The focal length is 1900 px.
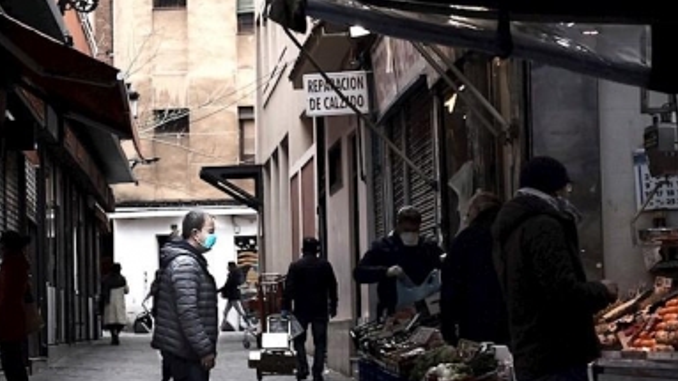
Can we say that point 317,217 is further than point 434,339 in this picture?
Yes

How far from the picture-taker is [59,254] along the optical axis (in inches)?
1387

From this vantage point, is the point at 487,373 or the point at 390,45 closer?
the point at 487,373

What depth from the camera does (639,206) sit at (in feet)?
41.0

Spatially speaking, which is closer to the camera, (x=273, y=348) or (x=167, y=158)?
(x=273, y=348)

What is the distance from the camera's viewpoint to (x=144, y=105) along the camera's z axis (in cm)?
5502

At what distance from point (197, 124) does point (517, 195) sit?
46.6 metres

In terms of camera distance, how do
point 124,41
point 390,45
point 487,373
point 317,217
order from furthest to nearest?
point 124,41, point 317,217, point 390,45, point 487,373

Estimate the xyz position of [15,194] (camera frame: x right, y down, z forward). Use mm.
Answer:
(-4581, 54, 26629)

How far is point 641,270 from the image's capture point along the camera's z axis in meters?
12.8

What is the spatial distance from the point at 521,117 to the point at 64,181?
25.1 metres

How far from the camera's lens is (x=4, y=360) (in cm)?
1817

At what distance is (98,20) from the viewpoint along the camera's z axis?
53.9m

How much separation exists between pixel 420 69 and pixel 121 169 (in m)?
29.3

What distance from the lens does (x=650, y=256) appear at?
11.7 metres

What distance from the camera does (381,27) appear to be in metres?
8.98

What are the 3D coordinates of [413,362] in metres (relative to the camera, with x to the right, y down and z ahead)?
(0.46, 1.06, 11.75)

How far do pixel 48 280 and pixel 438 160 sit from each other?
49.7ft

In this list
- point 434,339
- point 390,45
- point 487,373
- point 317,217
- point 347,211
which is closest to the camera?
point 487,373

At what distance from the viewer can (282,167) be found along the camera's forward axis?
130ft

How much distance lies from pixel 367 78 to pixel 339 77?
0.51 m

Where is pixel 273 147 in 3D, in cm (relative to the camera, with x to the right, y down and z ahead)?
(-143, -93, 4132)

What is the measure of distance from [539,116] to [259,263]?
120ft
